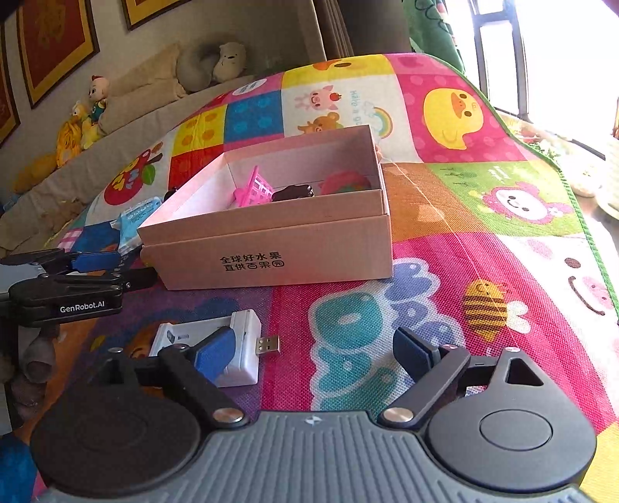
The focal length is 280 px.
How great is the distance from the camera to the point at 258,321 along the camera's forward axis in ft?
0.613

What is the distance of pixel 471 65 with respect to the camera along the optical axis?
7.163 ft

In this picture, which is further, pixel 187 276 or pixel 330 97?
pixel 330 97

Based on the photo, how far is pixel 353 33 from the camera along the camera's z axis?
700mm

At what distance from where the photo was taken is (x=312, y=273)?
20.7cm

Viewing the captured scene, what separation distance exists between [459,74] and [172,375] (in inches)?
23.28

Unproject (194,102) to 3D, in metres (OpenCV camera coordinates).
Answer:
(-0.481, -0.643, 0.971)

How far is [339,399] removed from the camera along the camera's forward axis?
0.457 feet

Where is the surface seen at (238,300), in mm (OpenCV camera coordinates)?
(-59, 30, 221)

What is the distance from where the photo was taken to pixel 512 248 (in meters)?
0.208

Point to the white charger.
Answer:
[242, 344]

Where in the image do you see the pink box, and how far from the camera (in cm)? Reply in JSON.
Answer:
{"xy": [271, 252], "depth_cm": 20.0}

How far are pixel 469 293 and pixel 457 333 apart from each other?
0.036 metres

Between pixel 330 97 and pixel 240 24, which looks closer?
pixel 330 97

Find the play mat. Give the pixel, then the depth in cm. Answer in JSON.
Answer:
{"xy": [445, 252], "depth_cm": 21.1}

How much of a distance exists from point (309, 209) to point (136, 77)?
1.407 metres

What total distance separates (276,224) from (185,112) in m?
1.103

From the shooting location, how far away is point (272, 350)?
0.167 m

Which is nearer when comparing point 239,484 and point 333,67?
point 239,484

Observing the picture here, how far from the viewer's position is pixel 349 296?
0.198 m
